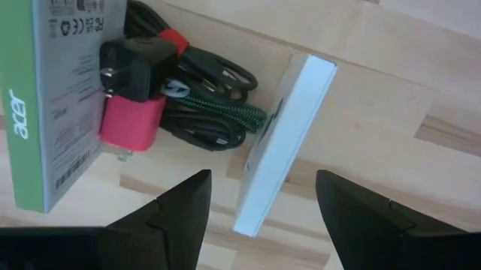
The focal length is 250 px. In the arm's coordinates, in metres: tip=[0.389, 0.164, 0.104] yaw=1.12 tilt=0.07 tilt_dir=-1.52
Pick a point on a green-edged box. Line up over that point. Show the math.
Green-edged box: pixel (52, 97)
Going straight down, the gripper lands at: (263, 148)
Error right in the image ≈ -0.096 m
Error up in the image ≈ 0.033 m
Image right, in the arm's axes = (cos(yaw), sin(yaw)) = (cos(1.12), sin(1.12)) = (0.436, 0.900)
Image up, in the arm's axes = (-sin(yaw), cos(yaw)) = (-0.900, 0.436)
Move = error right · image right + error up · image up = -0.096 · (0.436, 0.900) + 0.033 · (-0.900, 0.436) = (-0.072, -0.072) m
New position = tip + move = (0.389, 0.164) + (-0.072, -0.072) = (0.317, 0.092) m
Length of the move = √((-0.072)² + (-0.072)²) = 0.102 m
Already lined up (within 0.02 m)? 0.102 ≥ 0.02, so no
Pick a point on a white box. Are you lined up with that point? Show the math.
White box: pixel (285, 142)
Going straight down, the gripper lands at: (263, 148)
Error right in the image ≈ 0.012 m
Error up in the image ≈ 0.005 m
Image right, in the arm's axes = (cos(yaw), sin(yaw)) = (cos(1.12), sin(1.12)) = (0.436, 0.900)
Image up, in the arm's axes = (-sin(yaw), cos(yaw)) = (-0.900, 0.436)
Move = error right · image right + error up · image up = 0.012 · (0.436, 0.900) + 0.005 · (-0.900, 0.436) = (0.001, 0.013) m
New position = tip + move = (0.389, 0.164) + (0.001, 0.013) = (0.390, 0.177) m
Length of the move = √(0.001² + 0.013²) = 0.013 m
Lined up (within 0.02 m)? 0.013 < 0.02, so yes
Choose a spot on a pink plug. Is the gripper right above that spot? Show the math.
Pink plug: pixel (132, 123)
Going straight down, the gripper lands at: (263, 148)
Error right in the image ≈ -0.088 m
Error up in the image ≈ 0.004 m
Image right, in the arm's axes = (cos(yaw), sin(yaw)) = (cos(1.12), sin(1.12)) = (0.436, 0.900)
Image up, in the arm's axes = (-sin(yaw), cos(yaw)) = (-0.900, 0.436)
Move = error right · image right + error up · image up = -0.088 · (0.436, 0.900) + 0.004 · (-0.900, 0.436) = (-0.042, -0.077) m
New position = tip + move = (0.389, 0.164) + (-0.042, -0.077) = (0.347, 0.087) m
Length of the move = √((-0.042)² + (-0.077)²) = 0.088 m
Lined up (within 0.02 m)? 0.088 ≥ 0.02, so no
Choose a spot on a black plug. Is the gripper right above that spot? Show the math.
Black plug: pixel (135, 55)
Going straight down, the gripper lands at: (263, 148)
Error right in the image ≈ -0.074 m
Error up in the image ≈ 0.049 m
Image right, in the arm's axes = (cos(yaw), sin(yaw)) = (cos(1.12), sin(1.12)) = (0.436, 0.900)
Image up, in the arm's axes = (-sin(yaw), cos(yaw)) = (-0.900, 0.436)
Move = error right · image right + error up · image up = -0.074 · (0.436, 0.900) + 0.049 · (-0.900, 0.436) = (-0.076, -0.045) m
New position = tip + move = (0.389, 0.164) + (-0.076, -0.045) = (0.313, 0.119) m
Length of the move = √((-0.076)² + (-0.045)²) = 0.088 m
Lined up (within 0.02 m)? 0.088 ≥ 0.02, so no
